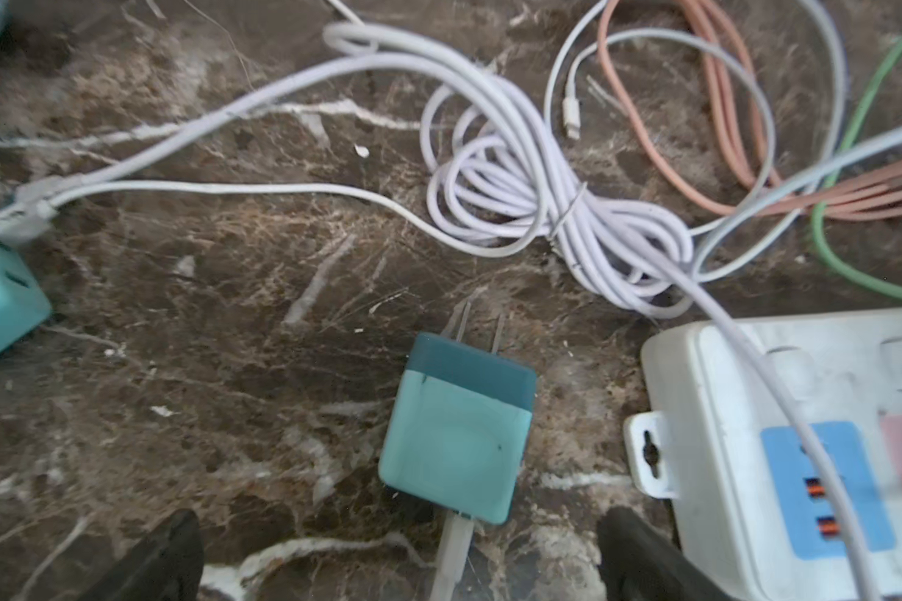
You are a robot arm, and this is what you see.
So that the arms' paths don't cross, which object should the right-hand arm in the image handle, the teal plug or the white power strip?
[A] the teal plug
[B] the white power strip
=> [B]
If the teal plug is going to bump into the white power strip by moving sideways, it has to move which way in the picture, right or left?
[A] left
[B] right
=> [B]
